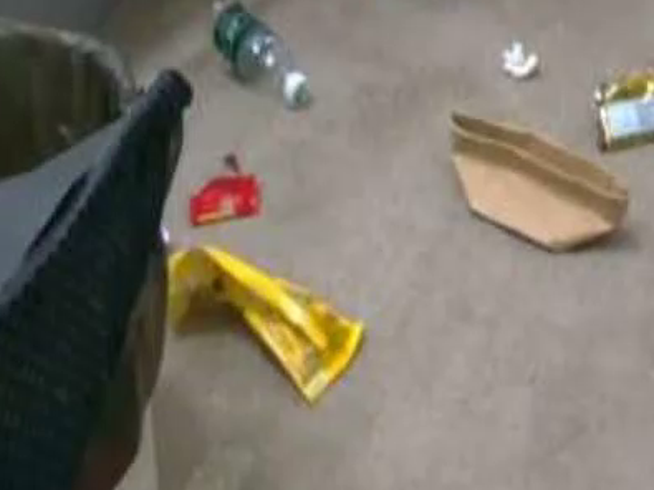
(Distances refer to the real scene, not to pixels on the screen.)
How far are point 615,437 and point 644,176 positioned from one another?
316mm

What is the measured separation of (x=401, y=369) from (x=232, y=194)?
0.287m

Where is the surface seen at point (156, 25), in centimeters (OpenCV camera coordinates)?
(-24.4, -24.4, 122.4)

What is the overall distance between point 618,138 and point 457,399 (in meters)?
0.374

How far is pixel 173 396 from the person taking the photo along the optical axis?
0.712 meters

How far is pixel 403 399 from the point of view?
67.2cm

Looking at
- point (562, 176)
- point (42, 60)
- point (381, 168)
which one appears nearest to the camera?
point (42, 60)

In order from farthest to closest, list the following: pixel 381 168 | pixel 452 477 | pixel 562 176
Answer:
1. pixel 381 168
2. pixel 562 176
3. pixel 452 477

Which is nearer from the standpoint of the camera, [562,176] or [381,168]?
[562,176]

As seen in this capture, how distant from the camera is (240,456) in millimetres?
654

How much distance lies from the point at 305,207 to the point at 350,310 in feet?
0.484

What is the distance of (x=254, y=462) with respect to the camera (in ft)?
2.122

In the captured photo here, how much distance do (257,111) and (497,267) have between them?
379mm

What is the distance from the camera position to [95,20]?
1.225m

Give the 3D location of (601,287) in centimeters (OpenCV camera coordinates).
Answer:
(25.9, 3.1, 73.5)

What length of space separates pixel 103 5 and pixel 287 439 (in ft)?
2.495

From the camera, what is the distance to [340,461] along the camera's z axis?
63.8 cm

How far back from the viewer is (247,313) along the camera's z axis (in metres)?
0.728

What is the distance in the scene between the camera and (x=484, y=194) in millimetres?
836

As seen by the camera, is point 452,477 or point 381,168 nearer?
point 452,477

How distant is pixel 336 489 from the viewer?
2.039 ft

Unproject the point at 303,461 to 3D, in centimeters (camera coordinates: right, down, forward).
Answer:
(-1.4, 12.2, 64.3)
